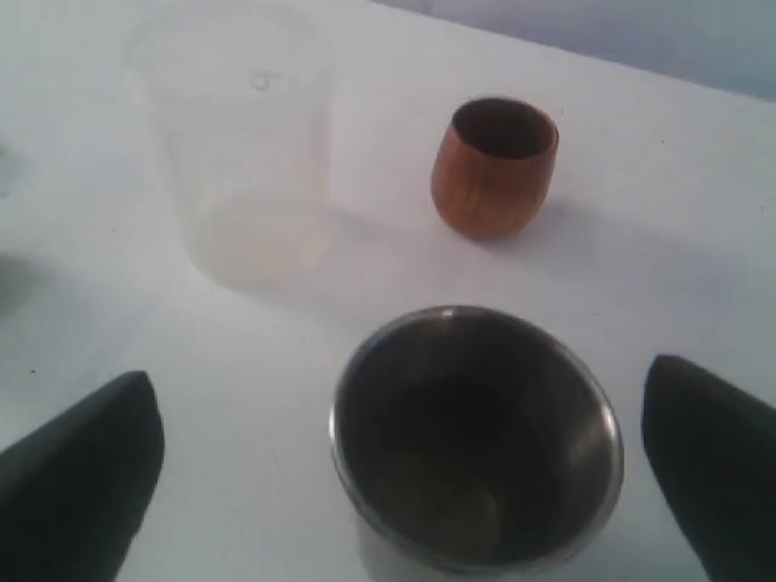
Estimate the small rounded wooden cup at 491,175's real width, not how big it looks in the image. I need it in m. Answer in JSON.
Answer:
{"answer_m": 0.073}
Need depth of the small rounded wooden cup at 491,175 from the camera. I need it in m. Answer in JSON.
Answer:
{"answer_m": 0.367}
